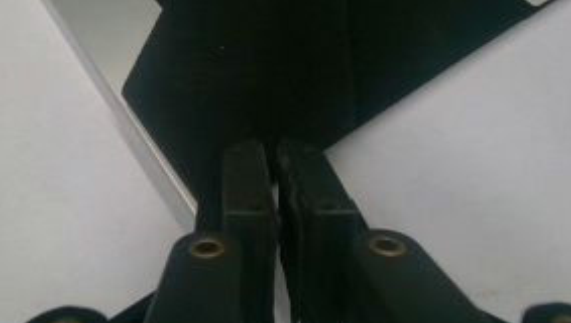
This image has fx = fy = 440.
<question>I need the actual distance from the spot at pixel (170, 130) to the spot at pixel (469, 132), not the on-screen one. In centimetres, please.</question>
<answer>Best guess: 8.7 centimetres.</answer>
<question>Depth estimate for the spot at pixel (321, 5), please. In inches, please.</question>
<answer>I'd say 5.6 inches.</answer>
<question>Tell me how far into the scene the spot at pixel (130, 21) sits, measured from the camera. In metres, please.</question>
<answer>The spot at pixel (130, 21) sits about 0.141 metres away.</answer>
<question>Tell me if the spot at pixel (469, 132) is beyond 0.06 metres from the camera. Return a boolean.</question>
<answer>True</answer>
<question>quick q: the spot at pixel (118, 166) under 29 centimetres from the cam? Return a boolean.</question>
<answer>True</answer>
